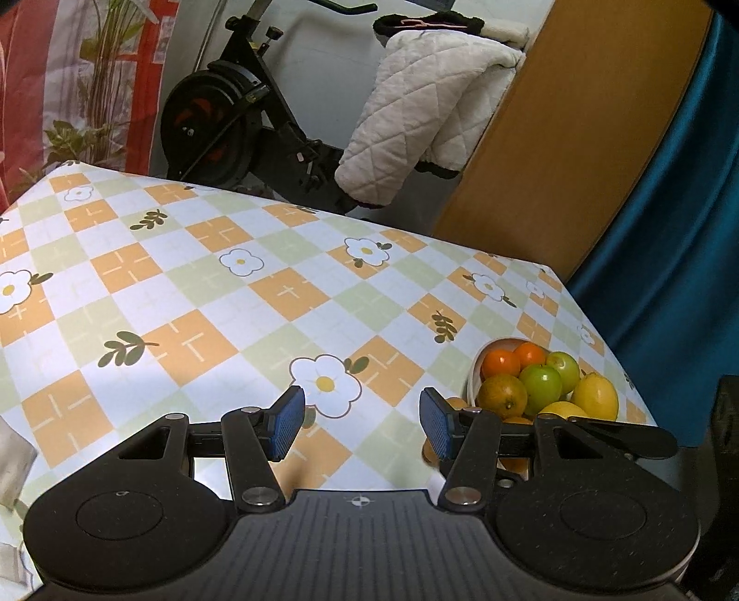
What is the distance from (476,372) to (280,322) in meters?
0.176

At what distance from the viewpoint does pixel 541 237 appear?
0.628 metres

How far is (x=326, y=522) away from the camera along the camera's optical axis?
5.2 centimetres

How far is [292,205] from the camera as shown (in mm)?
432

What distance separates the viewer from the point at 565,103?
45.8cm

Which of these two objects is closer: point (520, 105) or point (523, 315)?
point (523, 315)

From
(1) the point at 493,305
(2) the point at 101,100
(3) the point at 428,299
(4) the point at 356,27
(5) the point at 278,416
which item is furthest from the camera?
(4) the point at 356,27

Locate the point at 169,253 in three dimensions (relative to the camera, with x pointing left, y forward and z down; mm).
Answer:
(181, 286, -56)

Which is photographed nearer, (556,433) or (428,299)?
(556,433)

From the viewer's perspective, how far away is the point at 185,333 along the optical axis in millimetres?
236

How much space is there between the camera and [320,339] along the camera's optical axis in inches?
11.12

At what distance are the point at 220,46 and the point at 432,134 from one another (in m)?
1.040

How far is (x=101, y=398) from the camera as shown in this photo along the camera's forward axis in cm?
17.2

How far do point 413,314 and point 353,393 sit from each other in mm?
128

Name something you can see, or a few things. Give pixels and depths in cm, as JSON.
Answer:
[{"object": "black exercise bike", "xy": [240, 120], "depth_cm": 94.2}]

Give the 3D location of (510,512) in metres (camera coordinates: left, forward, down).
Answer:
(-0.027, 0.051, 0.036)

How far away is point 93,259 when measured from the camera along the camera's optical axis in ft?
0.799

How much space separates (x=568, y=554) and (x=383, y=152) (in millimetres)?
791
